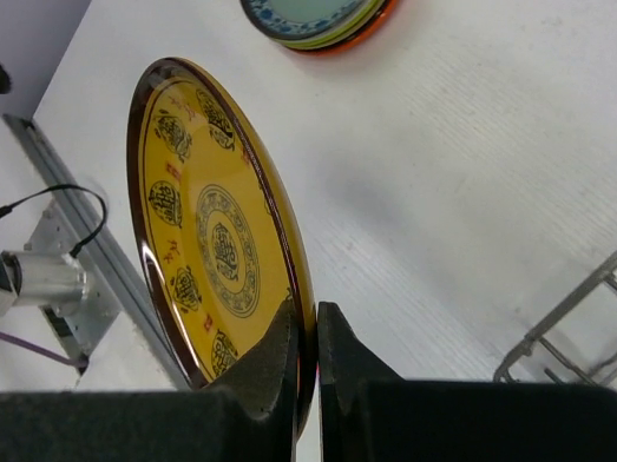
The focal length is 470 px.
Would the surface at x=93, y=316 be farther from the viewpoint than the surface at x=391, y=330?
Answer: Yes
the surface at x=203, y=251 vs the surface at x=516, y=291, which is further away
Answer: the surface at x=516, y=291
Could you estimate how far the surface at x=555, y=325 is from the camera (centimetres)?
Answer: Close to 32.1 cm.
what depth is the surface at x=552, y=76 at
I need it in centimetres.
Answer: That's 33.2 cm.
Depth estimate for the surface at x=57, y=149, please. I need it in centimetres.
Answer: About 63.7 cm from the camera.
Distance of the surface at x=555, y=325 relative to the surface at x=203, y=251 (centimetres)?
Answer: 25.5 cm or so.
